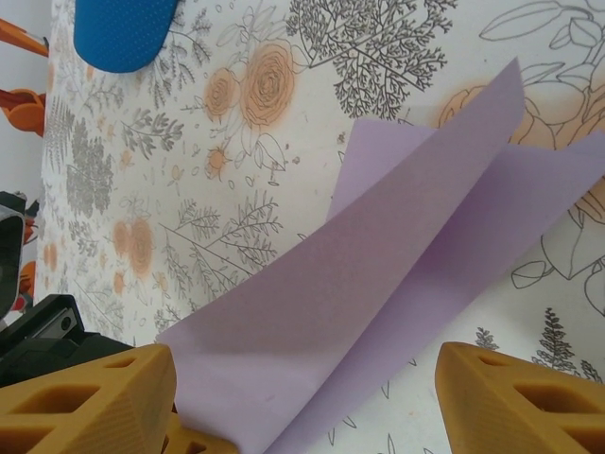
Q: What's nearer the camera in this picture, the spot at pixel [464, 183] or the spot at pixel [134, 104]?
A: spot at pixel [464, 183]
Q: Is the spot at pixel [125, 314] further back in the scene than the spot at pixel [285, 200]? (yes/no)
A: Yes.
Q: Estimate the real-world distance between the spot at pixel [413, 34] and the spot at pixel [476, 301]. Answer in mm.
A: 91
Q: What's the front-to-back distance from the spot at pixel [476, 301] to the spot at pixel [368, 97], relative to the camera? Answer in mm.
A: 27
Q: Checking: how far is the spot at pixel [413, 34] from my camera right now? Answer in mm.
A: 127
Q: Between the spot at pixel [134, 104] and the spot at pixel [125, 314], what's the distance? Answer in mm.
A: 172
